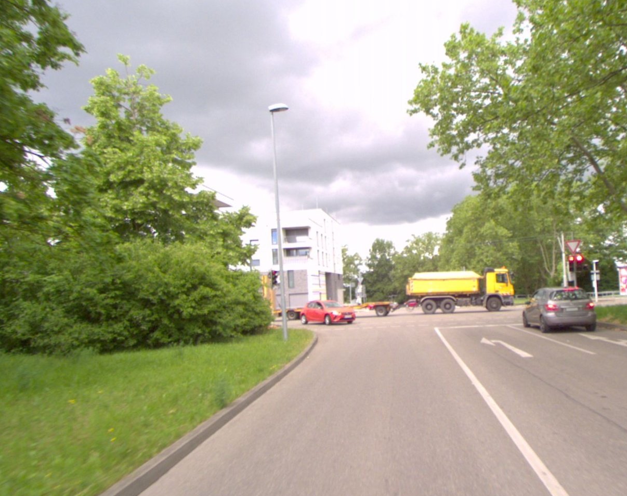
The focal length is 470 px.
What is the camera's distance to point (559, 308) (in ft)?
47.7

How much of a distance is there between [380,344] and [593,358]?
23.6ft

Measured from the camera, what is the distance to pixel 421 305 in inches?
1324

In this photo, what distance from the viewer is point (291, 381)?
9382mm

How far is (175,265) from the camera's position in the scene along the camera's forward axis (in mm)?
16986

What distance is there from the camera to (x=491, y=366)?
9711 millimetres

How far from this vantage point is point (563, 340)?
1365 centimetres

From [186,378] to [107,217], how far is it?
1346 centimetres

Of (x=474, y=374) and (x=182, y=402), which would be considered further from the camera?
(x=474, y=374)

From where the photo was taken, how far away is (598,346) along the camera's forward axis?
1164 cm

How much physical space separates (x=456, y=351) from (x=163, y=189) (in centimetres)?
1429

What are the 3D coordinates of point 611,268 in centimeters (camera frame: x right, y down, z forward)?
(4667, 296, 6733)

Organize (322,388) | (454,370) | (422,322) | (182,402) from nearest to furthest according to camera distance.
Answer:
(182,402)
(322,388)
(454,370)
(422,322)

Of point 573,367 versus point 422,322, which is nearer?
point 573,367

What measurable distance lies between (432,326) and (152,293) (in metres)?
12.8

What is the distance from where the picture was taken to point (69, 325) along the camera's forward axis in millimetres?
14715

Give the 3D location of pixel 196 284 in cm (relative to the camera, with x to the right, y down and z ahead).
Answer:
(-355, 121, 1584)

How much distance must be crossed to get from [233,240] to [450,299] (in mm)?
16852

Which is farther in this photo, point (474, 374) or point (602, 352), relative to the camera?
point (602, 352)

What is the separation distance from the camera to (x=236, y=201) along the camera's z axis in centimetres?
8403

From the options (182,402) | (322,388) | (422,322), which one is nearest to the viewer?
(182,402)

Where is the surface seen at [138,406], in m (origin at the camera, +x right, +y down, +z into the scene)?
(-2.45, 2.29, 7.16)

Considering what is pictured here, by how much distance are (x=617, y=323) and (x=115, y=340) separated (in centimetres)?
1775
